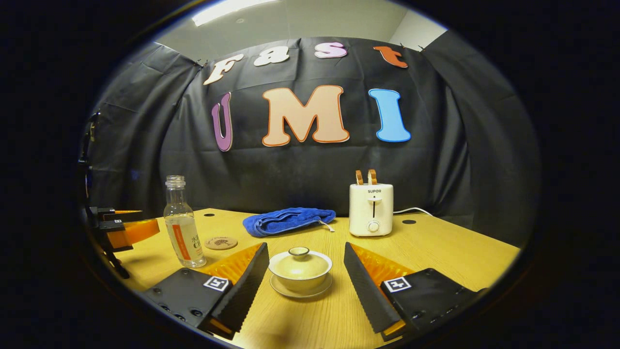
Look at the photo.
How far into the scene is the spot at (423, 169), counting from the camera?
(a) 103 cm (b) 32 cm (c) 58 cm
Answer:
c
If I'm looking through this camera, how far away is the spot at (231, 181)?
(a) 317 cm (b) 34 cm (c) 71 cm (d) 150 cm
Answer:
c
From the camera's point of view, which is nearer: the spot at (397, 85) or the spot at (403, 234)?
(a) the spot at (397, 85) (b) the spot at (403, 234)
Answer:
b
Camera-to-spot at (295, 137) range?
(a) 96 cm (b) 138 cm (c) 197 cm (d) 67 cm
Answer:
d
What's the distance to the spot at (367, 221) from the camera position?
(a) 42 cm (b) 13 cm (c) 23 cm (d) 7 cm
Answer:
a
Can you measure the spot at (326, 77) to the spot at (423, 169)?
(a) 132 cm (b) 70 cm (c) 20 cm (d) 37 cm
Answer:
b
